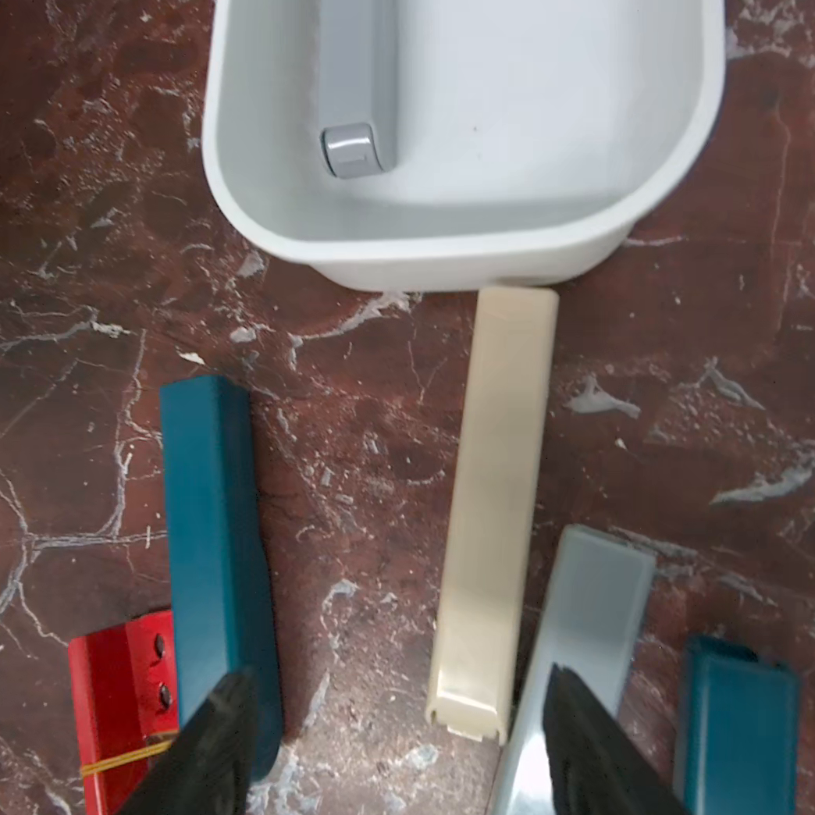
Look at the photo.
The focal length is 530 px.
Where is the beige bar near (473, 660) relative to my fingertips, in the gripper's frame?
0.024 m to the right, 0.058 m down, 0.054 m forward
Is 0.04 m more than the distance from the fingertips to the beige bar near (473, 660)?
no
